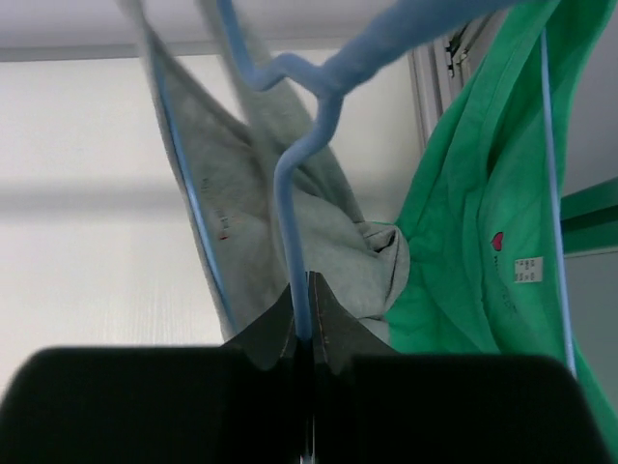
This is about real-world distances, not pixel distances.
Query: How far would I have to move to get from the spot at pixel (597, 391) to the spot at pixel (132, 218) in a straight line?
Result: about 51.8 cm
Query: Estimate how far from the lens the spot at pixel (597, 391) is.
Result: about 18.0 cm
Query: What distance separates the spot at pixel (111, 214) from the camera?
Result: about 51.6 cm
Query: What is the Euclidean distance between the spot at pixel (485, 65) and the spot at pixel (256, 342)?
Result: about 25.4 cm
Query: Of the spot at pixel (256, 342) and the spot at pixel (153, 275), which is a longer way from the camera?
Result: the spot at pixel (153, 275)
